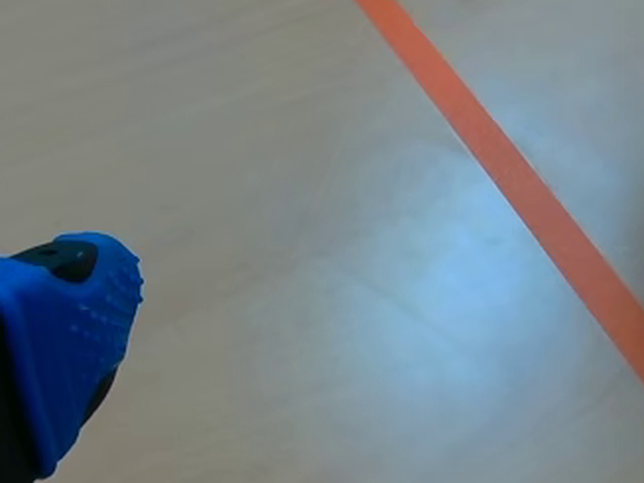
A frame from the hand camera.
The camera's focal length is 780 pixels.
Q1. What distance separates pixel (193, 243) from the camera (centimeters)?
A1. Close to 35.4 centimeters.

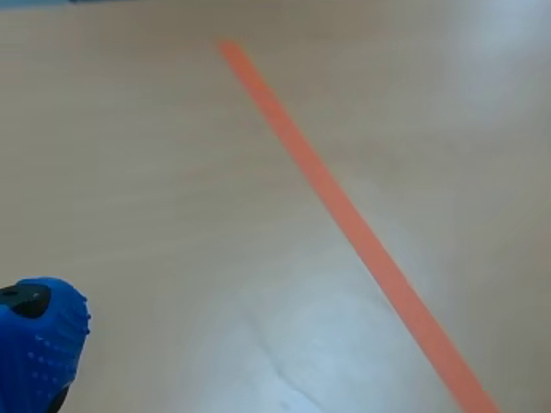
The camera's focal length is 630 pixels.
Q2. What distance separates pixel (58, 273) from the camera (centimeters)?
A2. Close to 37.3 centimeters.

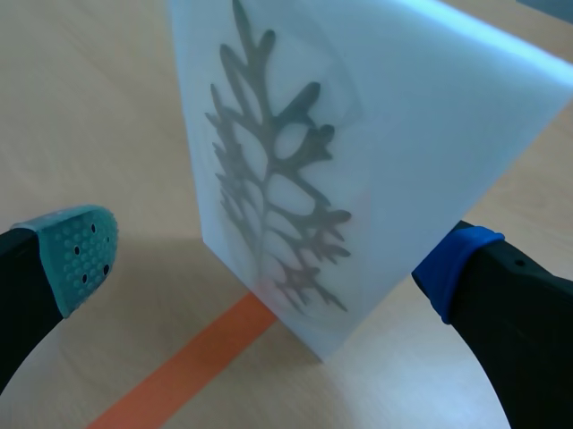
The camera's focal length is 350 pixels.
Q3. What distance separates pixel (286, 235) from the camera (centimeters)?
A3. Close to 12.5 centimeters.

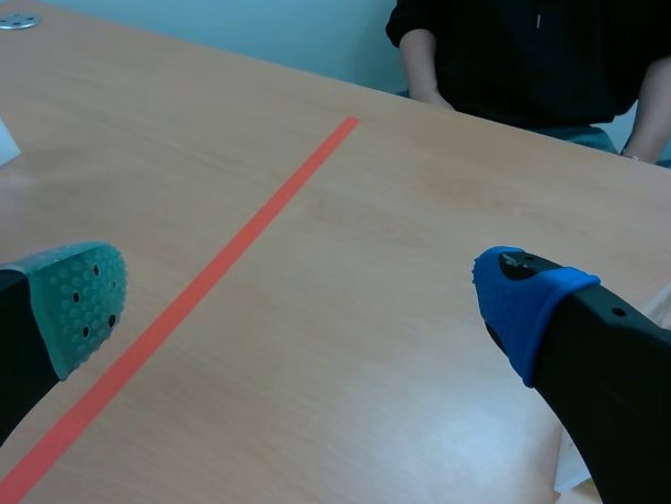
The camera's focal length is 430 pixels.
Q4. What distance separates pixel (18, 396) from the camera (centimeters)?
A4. Close to 8.6 centimeters.

